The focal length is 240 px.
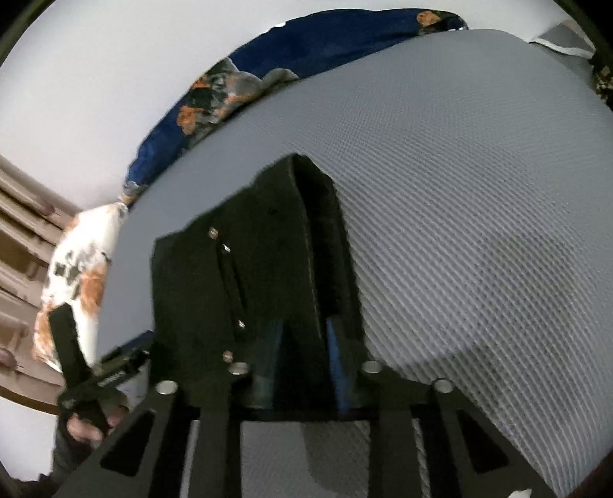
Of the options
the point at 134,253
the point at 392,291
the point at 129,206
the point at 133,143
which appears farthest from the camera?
the point at 129,206

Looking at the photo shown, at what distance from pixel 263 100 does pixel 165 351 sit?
464 millimetres

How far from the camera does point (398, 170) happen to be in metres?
0.185

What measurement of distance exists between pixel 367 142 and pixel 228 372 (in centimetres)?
22.6

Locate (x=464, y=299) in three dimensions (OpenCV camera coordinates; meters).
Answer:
(0.093, 0.029, 0.117)

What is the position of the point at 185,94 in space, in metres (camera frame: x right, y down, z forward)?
(-0.269, -0.353, 0.411)

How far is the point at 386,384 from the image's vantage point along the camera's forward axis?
0.223ft

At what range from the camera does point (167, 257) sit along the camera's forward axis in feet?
0.817

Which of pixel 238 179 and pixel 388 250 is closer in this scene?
pixel 388 250

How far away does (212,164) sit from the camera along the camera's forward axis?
1.276 ft

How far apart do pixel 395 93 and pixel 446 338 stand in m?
0.273

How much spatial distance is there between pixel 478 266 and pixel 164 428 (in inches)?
6.67

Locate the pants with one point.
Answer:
(266, 277)

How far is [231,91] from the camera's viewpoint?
38.9 cm

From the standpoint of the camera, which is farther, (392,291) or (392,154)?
(392,154)

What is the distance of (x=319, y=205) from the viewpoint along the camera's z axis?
0.554 feet

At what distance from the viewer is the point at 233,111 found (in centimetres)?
44.3

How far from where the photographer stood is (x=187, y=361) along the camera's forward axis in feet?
0.625
